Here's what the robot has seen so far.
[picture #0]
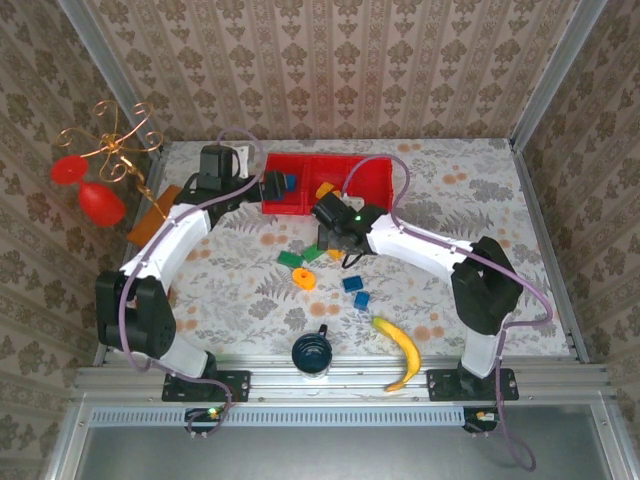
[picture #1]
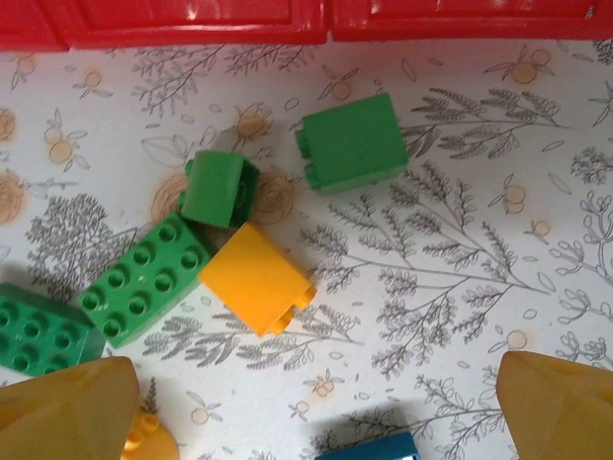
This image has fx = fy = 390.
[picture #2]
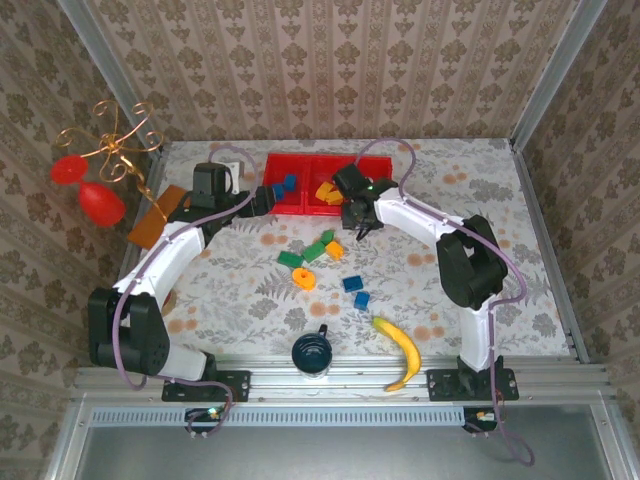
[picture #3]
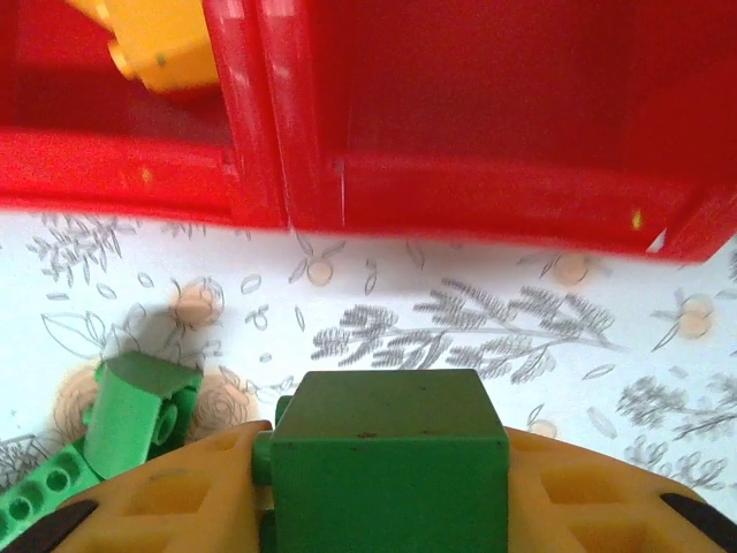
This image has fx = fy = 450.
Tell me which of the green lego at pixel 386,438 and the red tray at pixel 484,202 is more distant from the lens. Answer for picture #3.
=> the red tray
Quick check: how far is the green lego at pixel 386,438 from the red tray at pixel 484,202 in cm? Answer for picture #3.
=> about 7.2 centimeters
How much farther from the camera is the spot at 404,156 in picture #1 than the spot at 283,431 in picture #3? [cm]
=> 8.4 centimeters
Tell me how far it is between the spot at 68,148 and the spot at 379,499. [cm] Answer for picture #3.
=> about 11.8 centimeters
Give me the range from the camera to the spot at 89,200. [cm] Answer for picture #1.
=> about 20.4 centimeters
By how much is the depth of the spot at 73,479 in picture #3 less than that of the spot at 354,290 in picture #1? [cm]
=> 4.2 centimeters
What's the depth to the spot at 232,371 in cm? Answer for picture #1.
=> about 19.4 centimeters
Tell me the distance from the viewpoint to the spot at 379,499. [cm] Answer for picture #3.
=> about 7.2 centimeters
